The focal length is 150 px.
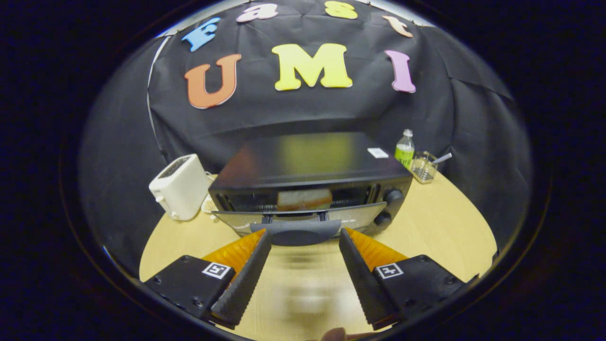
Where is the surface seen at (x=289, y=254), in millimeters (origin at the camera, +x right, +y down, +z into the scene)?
(-36, 187, 288)

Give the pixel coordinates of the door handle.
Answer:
[296,232]

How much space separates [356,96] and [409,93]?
332 mm

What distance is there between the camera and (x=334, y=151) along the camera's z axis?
0.907 ft

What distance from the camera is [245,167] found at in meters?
0.241

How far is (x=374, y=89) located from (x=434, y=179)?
0.527 meters

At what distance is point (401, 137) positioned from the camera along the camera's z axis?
69.8 cm

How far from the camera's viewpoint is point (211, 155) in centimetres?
65.3

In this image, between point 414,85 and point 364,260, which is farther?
point 414,85

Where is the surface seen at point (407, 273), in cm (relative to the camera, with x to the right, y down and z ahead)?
(5.5, 6.1, 5.4)

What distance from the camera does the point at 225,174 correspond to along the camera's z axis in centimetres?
22.6

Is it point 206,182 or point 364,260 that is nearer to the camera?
point 364,260

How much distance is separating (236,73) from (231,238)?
0.741 metres

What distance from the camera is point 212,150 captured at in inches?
25.33

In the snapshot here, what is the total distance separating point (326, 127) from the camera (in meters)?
0.653

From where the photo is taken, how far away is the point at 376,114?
0.632 m

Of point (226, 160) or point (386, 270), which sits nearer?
point (386, 270)

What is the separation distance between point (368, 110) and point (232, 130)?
635 millimetres
